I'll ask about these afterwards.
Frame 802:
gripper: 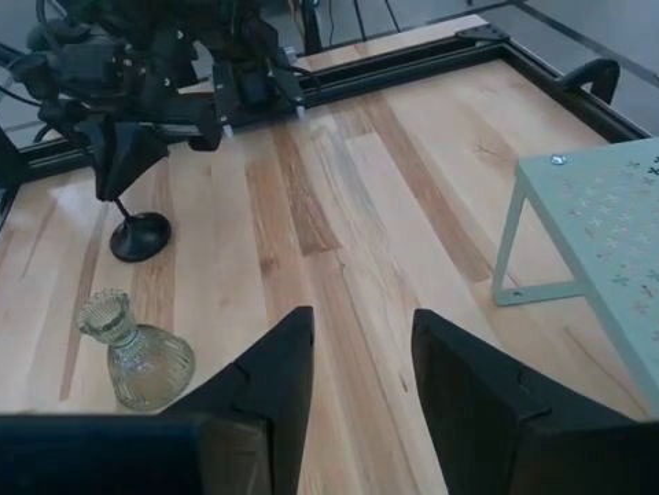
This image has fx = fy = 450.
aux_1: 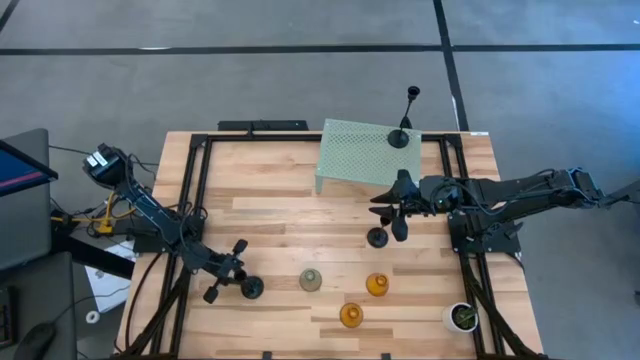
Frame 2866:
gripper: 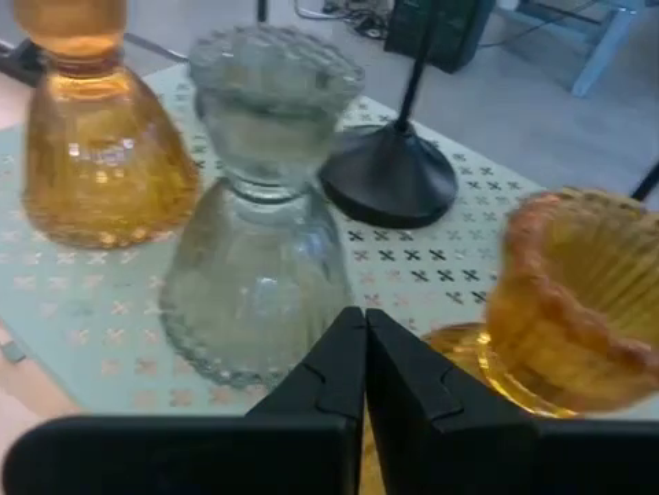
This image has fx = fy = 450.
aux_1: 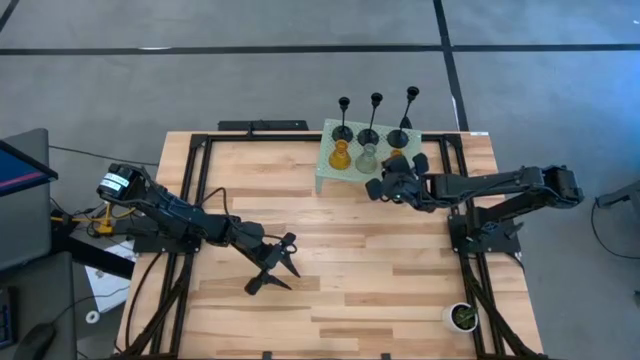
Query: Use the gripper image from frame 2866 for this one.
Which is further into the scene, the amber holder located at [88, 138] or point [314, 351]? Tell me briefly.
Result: the amber holder located at [88, 138]
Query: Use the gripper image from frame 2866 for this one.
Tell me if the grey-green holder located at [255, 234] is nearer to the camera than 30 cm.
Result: yep
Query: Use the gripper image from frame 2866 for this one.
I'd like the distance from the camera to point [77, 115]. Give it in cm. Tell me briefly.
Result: 15.5 cm, roughly.
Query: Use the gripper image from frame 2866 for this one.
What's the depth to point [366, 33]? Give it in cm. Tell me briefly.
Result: 286.0 cm.
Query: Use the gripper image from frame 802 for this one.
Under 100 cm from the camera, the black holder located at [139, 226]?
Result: yep
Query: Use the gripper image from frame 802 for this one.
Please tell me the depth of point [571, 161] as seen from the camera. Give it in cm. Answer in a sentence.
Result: That's 27.4 cm.
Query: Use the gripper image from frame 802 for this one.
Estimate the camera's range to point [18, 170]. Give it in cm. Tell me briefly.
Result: 61.8 cm or so.
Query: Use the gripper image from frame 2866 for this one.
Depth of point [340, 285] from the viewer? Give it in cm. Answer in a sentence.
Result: Its depth is about 14.8 cm.
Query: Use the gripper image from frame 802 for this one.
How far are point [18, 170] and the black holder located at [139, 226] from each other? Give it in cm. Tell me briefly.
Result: approx 27.2 cm
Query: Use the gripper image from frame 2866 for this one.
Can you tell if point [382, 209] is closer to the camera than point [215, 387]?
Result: nope
